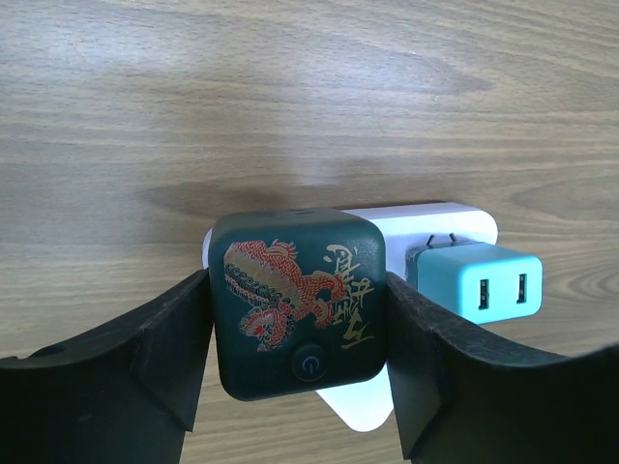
point (465, 338)/point (153, 87) farther from lens	Point (153, 87)
point (65, 99)/point (81, 288) farther from lens	Point (81, 288)
point (103, 94)/point (595, 76) farther from lens	Point (595, 76)
